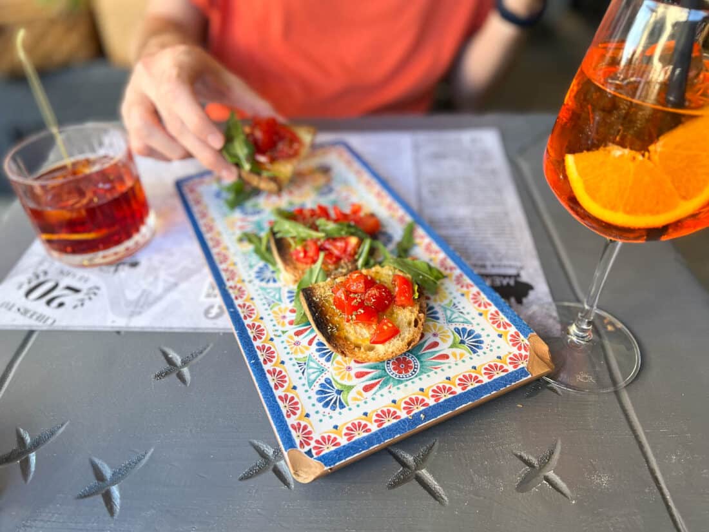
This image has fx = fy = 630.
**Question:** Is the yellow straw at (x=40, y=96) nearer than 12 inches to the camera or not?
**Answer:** no

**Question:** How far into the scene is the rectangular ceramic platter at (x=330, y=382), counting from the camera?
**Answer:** approx. 34.7 centimetres

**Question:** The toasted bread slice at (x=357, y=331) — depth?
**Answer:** approx. 36.4 centimetres

